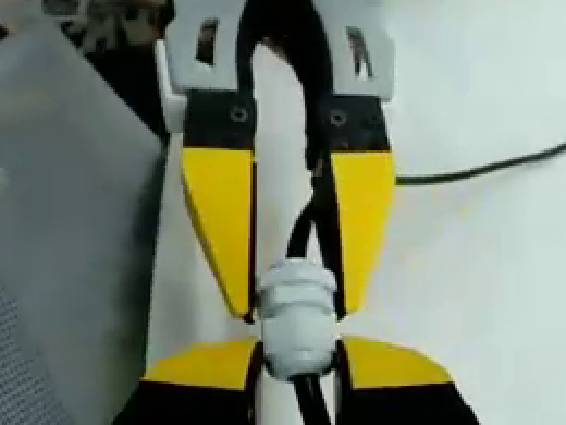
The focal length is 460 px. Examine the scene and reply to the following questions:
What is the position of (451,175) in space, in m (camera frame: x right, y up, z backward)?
(0.125, 0.024, -0.326)

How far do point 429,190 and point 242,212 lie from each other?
22.8cm

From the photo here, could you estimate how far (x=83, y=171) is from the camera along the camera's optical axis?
0.994 feet

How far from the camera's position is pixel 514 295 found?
25.3 cm

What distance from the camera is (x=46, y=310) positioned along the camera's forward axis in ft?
0.799

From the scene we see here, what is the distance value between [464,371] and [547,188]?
0.525ft

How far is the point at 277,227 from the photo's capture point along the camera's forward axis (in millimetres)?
316

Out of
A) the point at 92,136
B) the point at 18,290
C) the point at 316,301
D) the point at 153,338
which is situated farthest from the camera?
the point at 92,136

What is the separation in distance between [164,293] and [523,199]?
0.254 metres

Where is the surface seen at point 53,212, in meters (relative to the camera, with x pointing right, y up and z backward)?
(-0.146, -0.006, -0.270)

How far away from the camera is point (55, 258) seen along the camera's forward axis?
26.1 cm

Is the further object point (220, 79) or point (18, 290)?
point (18, 290)

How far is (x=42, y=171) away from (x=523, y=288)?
311 millimetres

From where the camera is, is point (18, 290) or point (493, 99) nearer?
point (18, 290)

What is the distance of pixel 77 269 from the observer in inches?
10.72

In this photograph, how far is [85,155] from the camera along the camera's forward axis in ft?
1.016

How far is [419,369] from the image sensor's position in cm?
9.2

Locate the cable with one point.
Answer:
(316,423)
